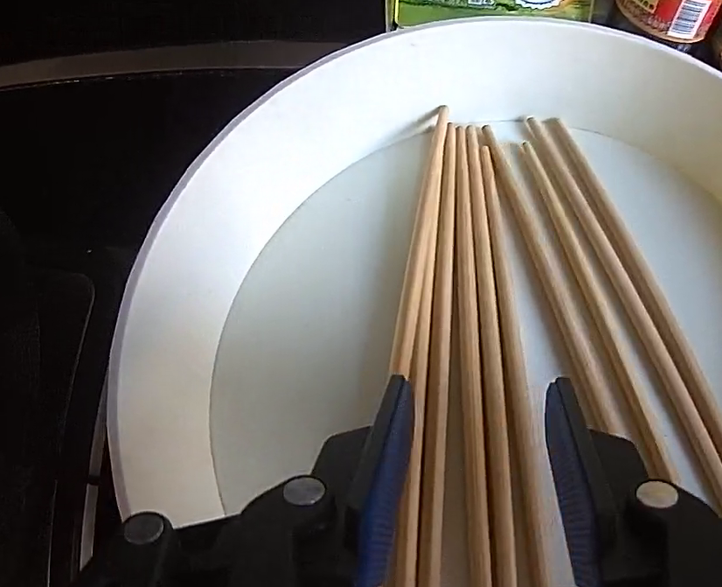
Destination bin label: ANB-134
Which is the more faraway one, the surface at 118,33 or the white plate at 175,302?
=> The surface at 118,33 is further away.
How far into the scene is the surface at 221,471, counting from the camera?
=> I'd say 7.5 inches.
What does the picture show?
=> A gripper with two dark fingers is held over several thin wooden sticks lying in a round white dish on a dark surface.
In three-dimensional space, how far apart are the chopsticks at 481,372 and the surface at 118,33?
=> 12.2 inches
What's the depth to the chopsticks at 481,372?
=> I'd say 7.7 inches.
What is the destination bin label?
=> The destination bin label is ANB-134.
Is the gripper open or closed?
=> It is open.
